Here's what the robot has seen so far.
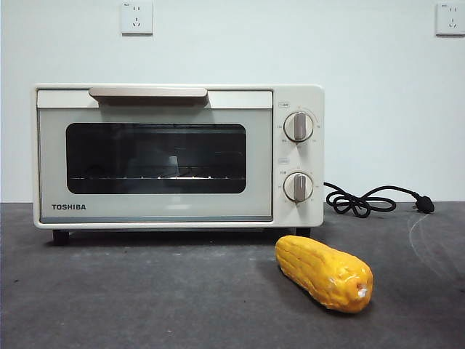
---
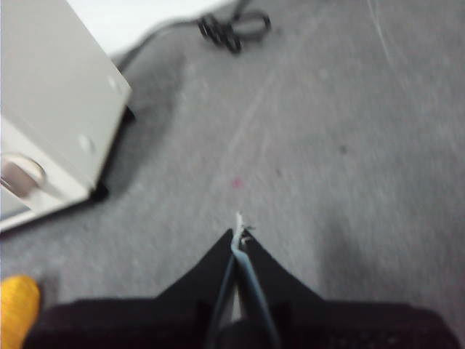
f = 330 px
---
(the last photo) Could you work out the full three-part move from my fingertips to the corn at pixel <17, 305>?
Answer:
left by 166 mm; down by 109 mm; forward by 78 mm
